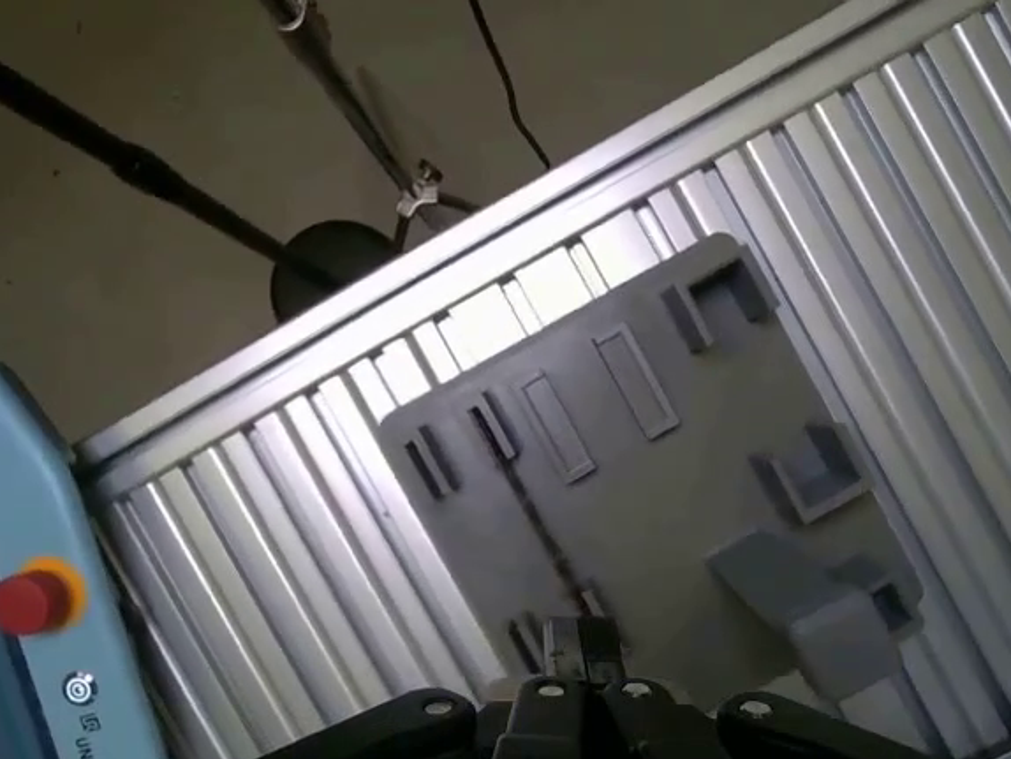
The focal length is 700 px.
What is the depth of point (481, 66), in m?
1.134
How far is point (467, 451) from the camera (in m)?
0.357
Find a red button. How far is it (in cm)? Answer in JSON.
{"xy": [30, 603], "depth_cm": 31.6}
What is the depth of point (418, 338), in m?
0.366
